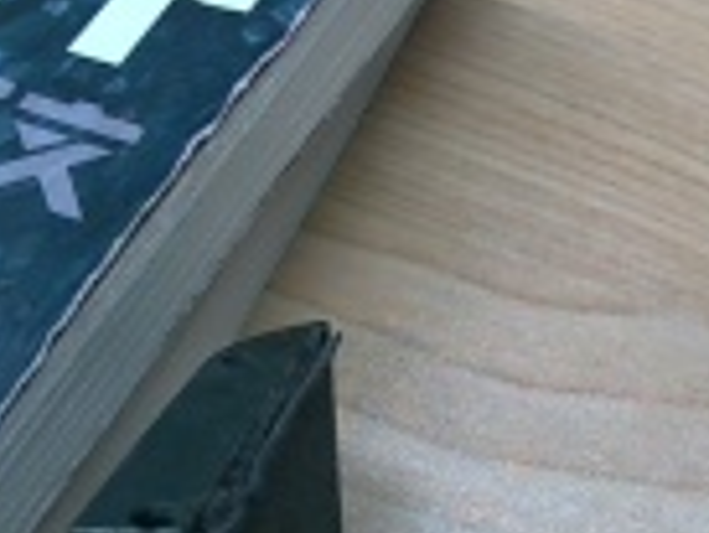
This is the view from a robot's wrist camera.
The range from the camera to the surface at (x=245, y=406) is 8.2 centimetres.
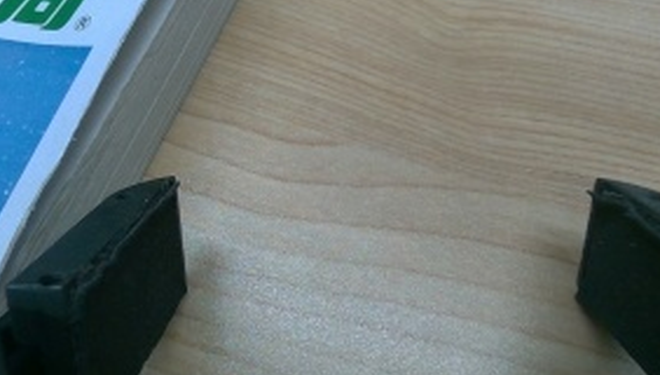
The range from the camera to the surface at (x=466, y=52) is 12.9 centimetres.
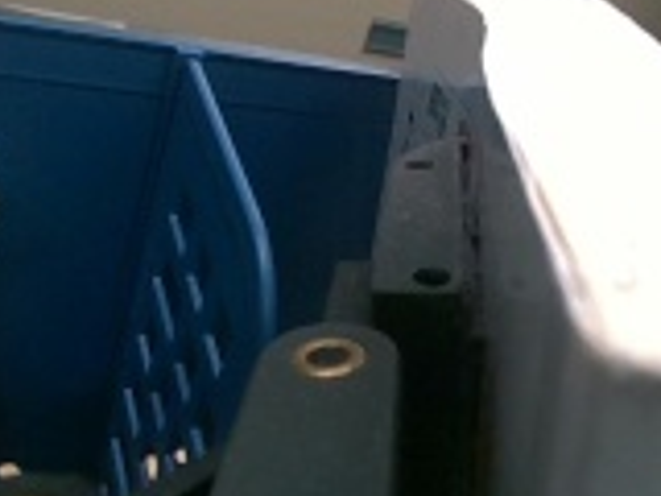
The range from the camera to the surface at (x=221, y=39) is 151.8 centimetres.
